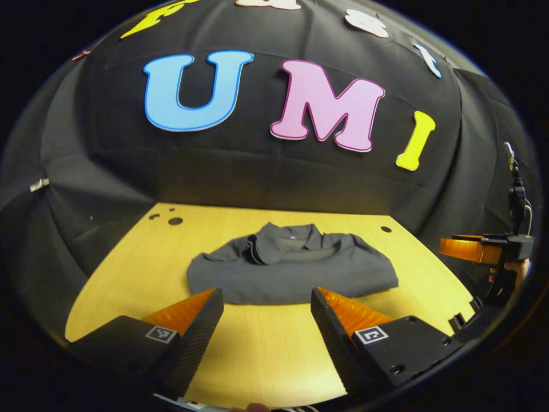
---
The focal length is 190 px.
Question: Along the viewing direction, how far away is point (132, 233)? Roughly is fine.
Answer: about 18 inches

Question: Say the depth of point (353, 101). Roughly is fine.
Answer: about 18 inches

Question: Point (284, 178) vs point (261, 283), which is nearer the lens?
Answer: point (261, 283)

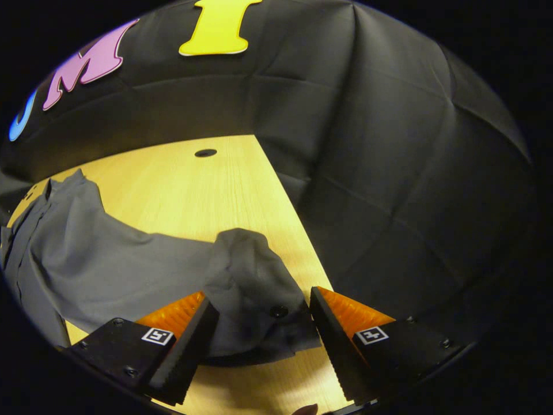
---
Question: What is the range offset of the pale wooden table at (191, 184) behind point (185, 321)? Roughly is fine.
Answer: about 8 inches

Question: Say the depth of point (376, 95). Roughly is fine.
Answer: about 12 inches

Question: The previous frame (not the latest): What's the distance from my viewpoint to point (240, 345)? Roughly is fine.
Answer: about 9 inches

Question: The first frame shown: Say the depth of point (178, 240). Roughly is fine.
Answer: about 19 inches

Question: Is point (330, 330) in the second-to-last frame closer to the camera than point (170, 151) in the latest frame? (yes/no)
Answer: yes

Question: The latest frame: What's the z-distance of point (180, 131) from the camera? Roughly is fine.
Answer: about 18 inches

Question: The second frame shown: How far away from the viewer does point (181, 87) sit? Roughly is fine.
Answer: about 13 inches

